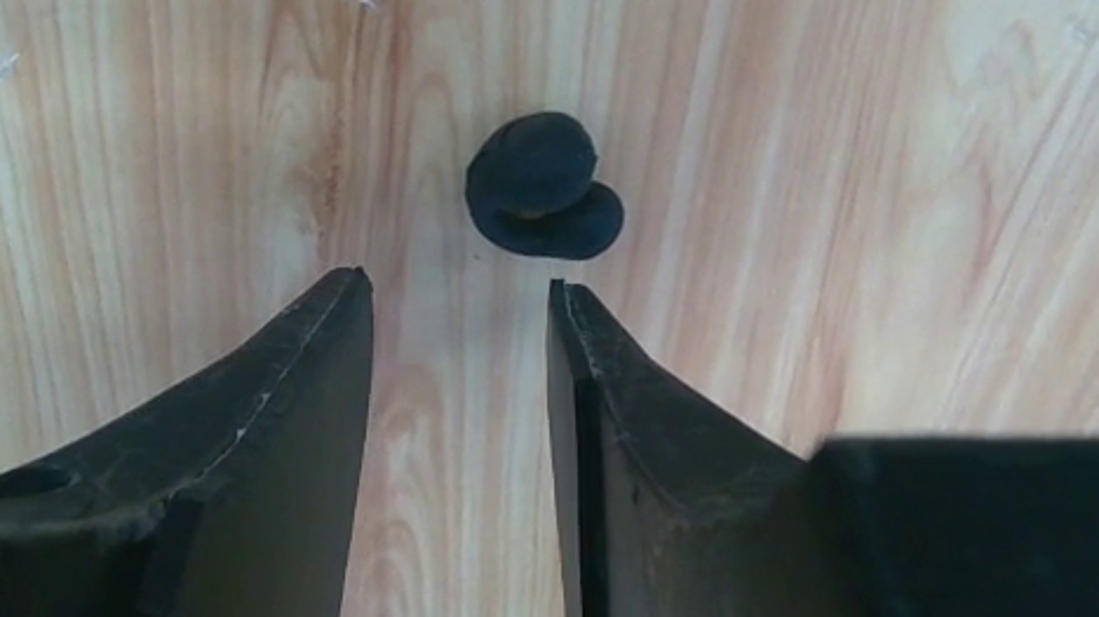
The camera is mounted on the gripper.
The span of the tiny black earbud from edge to edge is 20mm.
The tiny black earbud has a depth from the camera of 158mm.
